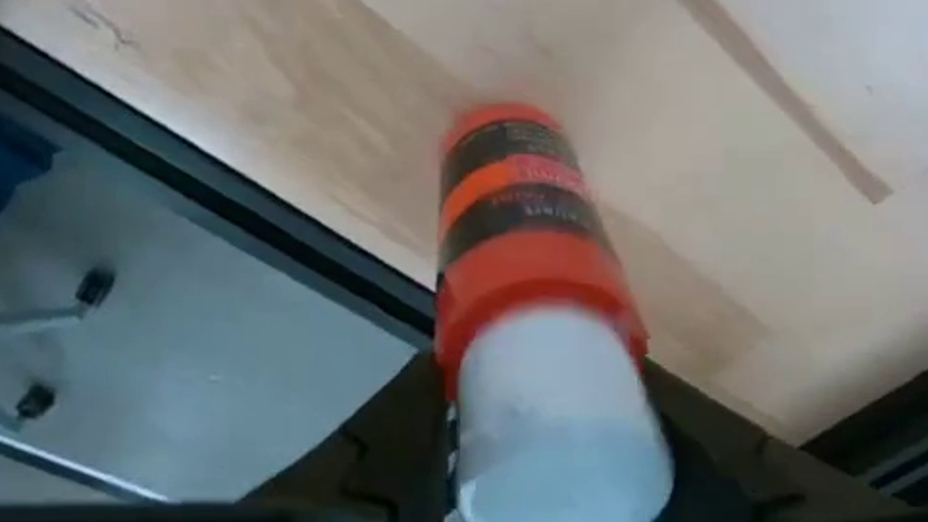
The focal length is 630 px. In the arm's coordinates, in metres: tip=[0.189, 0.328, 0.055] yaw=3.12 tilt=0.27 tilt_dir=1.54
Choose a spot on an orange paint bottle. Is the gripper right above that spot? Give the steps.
Orange paint bottle: at (524, 270)
Spot straight below the gripper: (520, 197)
Gap right in the picture ~ -0.004 m
Gap up in the picture ~ 0.029 m (as if seen from straight overhead; perspective puts the point's pixel below the landing spot)
Picture right, in the arm's axes = (cos(yaw), sin(yaw)) = (cos(3.12), sin(3.12)) = (-1.000, 0.022)
Picture up, in the arm's axes = (-sin(yaw), cos(yaw)) = (-0.022, -1.000)
Move = gap right * picture right + gap up * picture up = -0.004 * (-1.000, 0.022) + 0.029 * (-0.022, -1.000) = (0.003, -0.029) m
New position = tip + move = (0.189, 0.328) + (0.003, -0.029) = (0.192, 0.299) m
Length of the move = sqrt(0.003**2 + (-0.029)**2) = 0.029 m
Lined up (within 0.02 m)? 0.029 >= 0.02, so no
